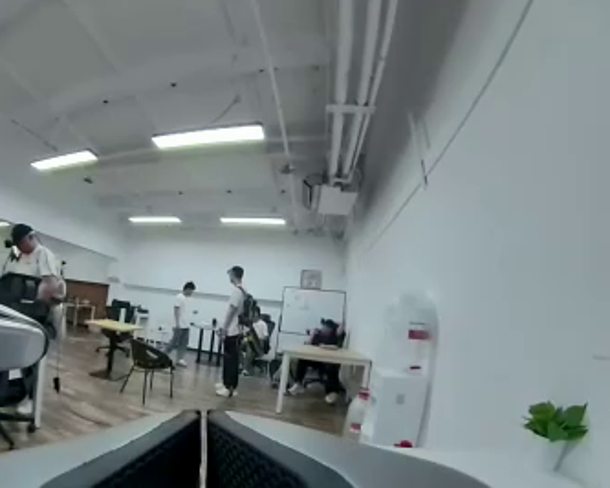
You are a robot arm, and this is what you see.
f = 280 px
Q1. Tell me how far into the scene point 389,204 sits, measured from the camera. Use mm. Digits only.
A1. 2828

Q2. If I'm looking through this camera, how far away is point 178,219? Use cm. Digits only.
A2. 464.5

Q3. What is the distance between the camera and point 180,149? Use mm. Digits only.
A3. 3443

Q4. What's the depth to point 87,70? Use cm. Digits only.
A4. 214.3

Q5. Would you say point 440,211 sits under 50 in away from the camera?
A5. no

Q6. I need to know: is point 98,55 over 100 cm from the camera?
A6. yes

